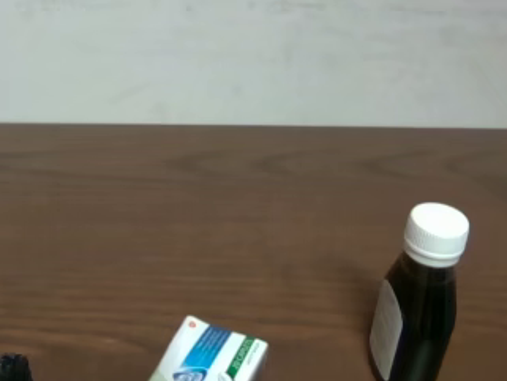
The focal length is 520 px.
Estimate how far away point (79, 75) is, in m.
0.584
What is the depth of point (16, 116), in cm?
60.5
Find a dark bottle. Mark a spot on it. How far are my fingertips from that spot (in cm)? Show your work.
Where the fingertips would meet: pixel (261, 377), depth ≈ 9.5 cm
Dark bottle: pixel (414, 313), depth ≈ 26.7 cm
Ahead = object depth − fingertip depth = 26.7 − 9.5 = 17.2 cm
Right of the fingertips ≈ 7.8 cm
Down from the fingertips ≈ 2.8 cm
Distance = √(ahead² + right² + down²) = √(17.2² + 7.8² + 2.8²) = 19.1 cm
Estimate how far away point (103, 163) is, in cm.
53.2
